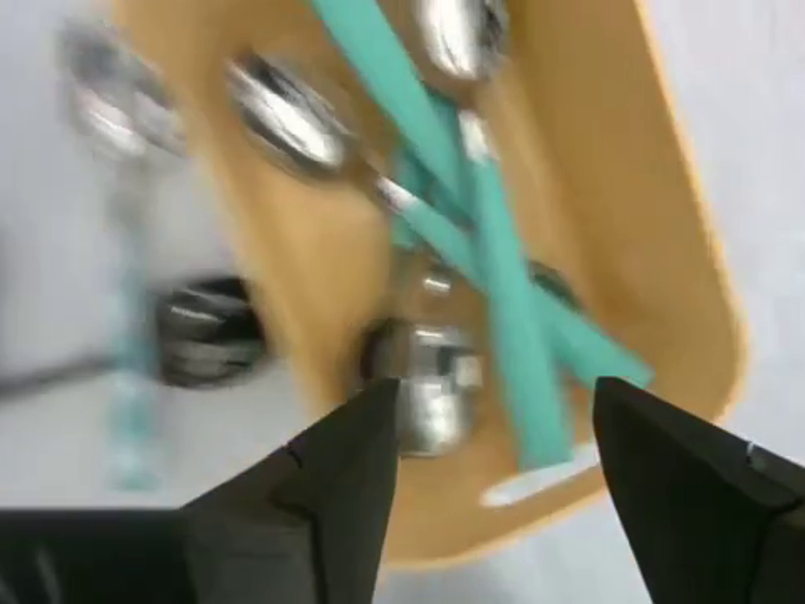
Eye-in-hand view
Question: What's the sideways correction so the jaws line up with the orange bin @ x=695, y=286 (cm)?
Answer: Right: 7.4 cm.

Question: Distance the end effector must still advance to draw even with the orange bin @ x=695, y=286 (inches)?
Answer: 3.0 in.

